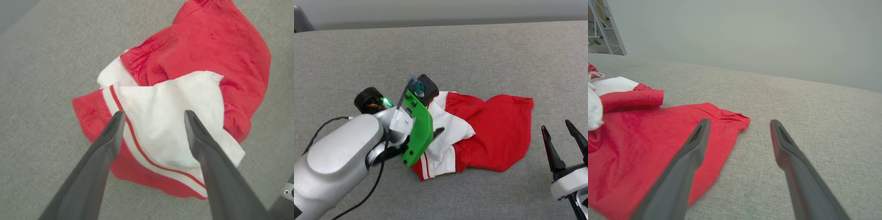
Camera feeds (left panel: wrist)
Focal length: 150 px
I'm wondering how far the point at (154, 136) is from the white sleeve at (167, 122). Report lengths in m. 0.016 m
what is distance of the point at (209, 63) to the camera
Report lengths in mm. 196 mm
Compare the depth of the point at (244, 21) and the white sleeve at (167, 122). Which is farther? The point at (244, 21)
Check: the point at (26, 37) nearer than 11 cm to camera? No
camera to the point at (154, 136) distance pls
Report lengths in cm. 13.1 cm
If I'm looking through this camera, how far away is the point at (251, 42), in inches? 8.1 in
